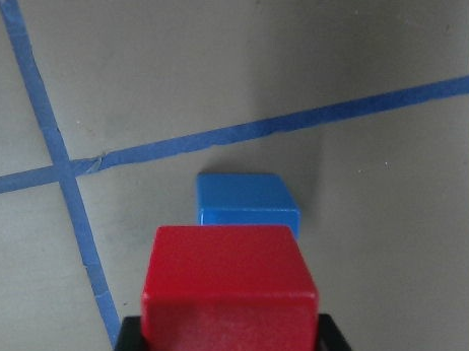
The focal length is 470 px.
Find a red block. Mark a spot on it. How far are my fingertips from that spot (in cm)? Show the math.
Where the fingertips would meet: pixel (225, 340), depth ≈ 16.0 cm
Red block: pixel (230, 296), depth ≈ 13.1 cm
Ahead = object depth − fingertip depth = 13.1 − 16.0 = -2.9 cm
Right of the fingertips ≈ -0.1 cm
Down from the fingertips ≈ -2.3 cm
Straight-line distance = √(ahead² + right² + down²) = √((-2.9)² + (-0.1)² + (-2.3)²) = 3.7 cm
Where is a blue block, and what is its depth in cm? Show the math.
Pixel: (230, 198)
Opposite edges: (197, 193), (297, 208)
Size in the image = √((297 − 197)² + (208 − 193)²) = 101 px
Actual size ≈ 5.1 cm
Depth = focal length × actual size / size in the image = 470 × 5.1 / 101 = 23.7 cm
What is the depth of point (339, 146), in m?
0.268
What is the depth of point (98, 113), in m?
0.259
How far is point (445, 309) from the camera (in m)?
0.308
